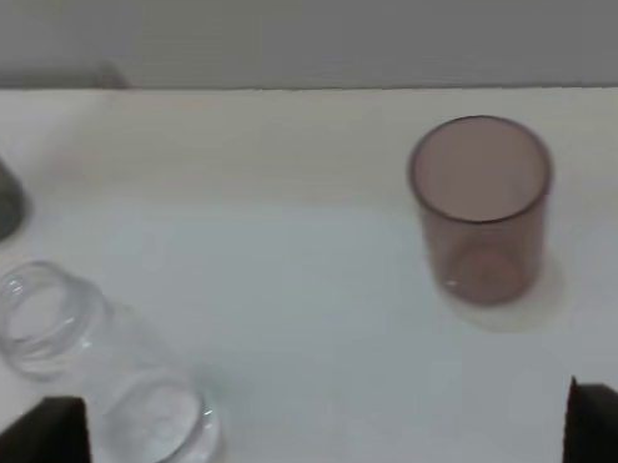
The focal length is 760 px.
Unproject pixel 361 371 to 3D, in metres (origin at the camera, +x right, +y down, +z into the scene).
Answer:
(0.031, 0.082, 0.444)

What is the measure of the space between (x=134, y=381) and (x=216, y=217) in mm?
133

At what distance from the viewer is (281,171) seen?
549 millimetres

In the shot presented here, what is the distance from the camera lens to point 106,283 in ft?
1.67

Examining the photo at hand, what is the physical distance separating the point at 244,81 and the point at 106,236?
6.86 inches

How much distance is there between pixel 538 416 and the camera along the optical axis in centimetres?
41.3

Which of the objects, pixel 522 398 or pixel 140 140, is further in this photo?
pixel 140 140

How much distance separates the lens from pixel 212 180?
553 millimetres

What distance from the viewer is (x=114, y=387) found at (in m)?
0.45

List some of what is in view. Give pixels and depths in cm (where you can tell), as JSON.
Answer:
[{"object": "pinkish-mauve cup", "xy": [480, 211], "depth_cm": 45.3}, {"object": "bottle", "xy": [104, 372]}]

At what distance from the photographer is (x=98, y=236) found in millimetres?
535

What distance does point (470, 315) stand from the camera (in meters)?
0.46

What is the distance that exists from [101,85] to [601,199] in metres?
0.41

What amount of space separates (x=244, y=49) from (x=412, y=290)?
24.0 cm

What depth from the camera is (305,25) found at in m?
0.56

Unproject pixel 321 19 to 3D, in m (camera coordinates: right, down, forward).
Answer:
(0.009, -0.153, 0.550)
